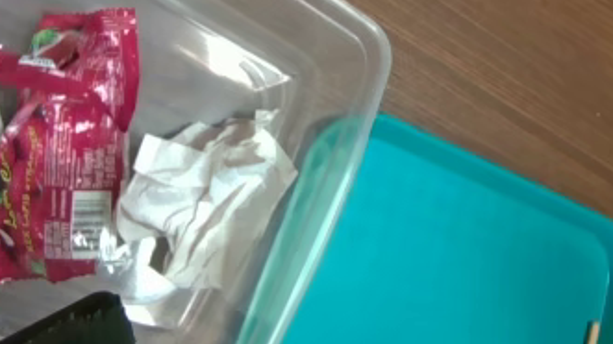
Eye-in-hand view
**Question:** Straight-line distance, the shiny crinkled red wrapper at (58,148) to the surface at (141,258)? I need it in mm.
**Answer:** Around 66 millimetres.

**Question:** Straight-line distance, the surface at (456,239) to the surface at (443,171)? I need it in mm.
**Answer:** Around 49 millimetres.

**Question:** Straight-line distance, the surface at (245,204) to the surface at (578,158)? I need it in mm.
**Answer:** Around 294 millimetres.

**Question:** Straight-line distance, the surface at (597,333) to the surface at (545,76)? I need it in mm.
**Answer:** Around 211 millimetres.

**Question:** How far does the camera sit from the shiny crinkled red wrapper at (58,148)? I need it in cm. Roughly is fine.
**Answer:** 31 centimetres from the camera.

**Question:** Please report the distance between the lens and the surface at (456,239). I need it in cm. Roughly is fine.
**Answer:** Around 42 centimetres.

